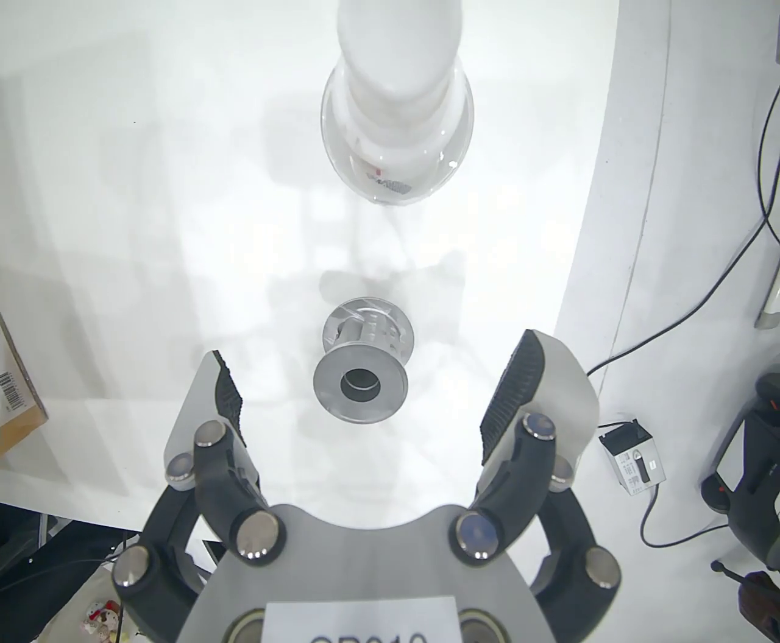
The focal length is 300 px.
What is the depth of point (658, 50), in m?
0.541
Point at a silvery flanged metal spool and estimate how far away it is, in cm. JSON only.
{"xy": [361, 385], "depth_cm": 14.7}
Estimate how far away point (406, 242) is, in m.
0.178
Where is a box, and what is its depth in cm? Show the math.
Position in the image: (632, 452)
Edges: (613, 466), (655, 446)
Span in the image = √((655 − 613)² + (466 − 446)²) = 47 px
True span ≈ 14.1 cm
Depth = focal length × true span / span in the image = 300 × 14.1 / 47 = 90.0 cm
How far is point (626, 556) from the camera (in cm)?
111.2
